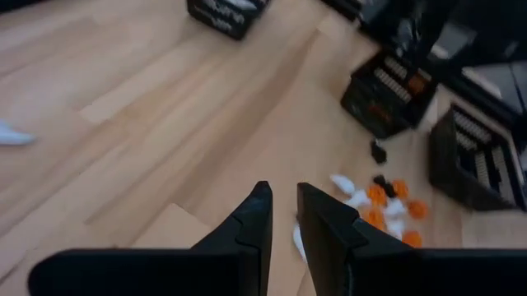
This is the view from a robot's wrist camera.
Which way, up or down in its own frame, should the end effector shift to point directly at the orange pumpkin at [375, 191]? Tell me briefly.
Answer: You'd move down.
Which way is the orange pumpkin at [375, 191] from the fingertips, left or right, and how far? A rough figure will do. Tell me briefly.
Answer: That's 12cm right.
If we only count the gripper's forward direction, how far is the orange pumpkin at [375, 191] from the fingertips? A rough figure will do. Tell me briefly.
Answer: Roughly 19cm ahead of the tips.
